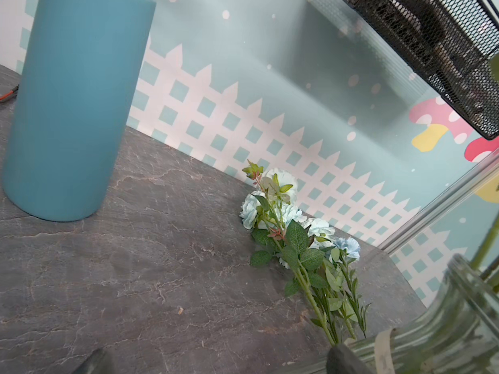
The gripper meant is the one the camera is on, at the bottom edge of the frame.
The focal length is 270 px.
On the wrist cam picture, the vase located at [90, 33] is away from where the fingers aim, vertically, by 4 inches up.
The sideways correction needed to align the end effector with the vase located at [90, 33] is 4 inches to the left.
Looking down the gripper's axis, the fingertips are behind the vase located at [90, 33] by 6 inches.
